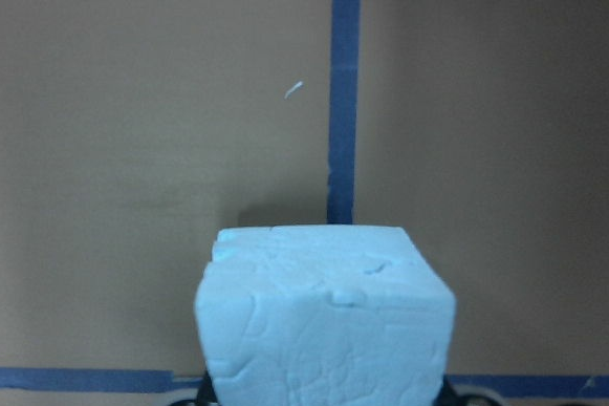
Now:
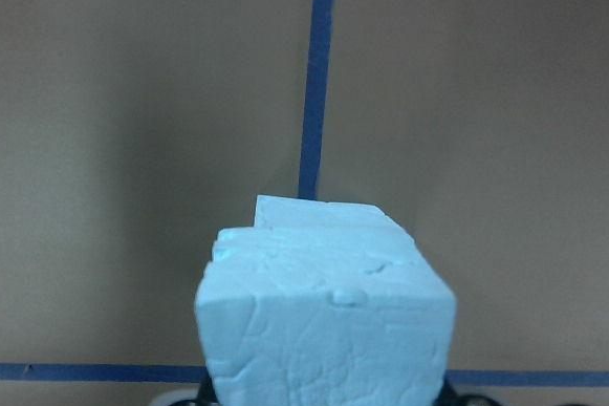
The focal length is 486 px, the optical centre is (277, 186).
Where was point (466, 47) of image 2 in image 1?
out of view
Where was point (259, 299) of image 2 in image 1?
moved
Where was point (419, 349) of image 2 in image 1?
moved
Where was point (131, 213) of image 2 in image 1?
out of view
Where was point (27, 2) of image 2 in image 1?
out of view
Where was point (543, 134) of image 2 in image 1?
out of view
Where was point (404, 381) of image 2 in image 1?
moved
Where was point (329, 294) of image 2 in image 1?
moved
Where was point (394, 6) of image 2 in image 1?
out of view
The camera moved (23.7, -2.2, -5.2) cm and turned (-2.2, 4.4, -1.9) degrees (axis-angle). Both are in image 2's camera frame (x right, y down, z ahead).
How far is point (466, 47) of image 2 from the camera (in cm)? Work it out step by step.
Match in image 1: out of view, so can't triangulate
Depth by eye ≈ 23.6 cm
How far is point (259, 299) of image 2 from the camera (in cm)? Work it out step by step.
Match in image 1: it moved, so can't triangulate
Depth by eye ≈ 11.9 cm
